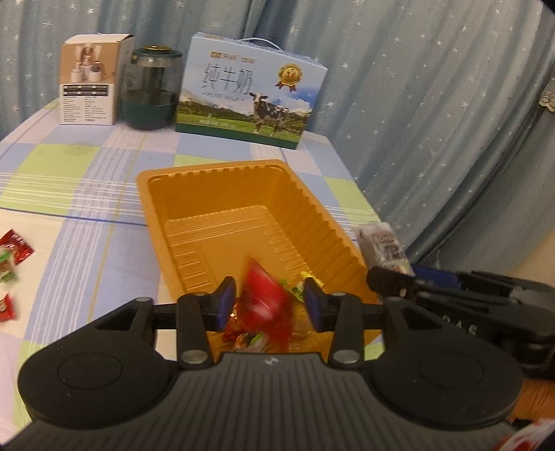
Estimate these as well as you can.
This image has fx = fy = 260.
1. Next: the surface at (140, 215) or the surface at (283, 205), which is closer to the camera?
The surface at (140, 215).
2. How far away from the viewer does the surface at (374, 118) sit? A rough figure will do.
Approx. 29 inches.
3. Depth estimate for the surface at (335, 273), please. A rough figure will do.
Approx. 12 inches.
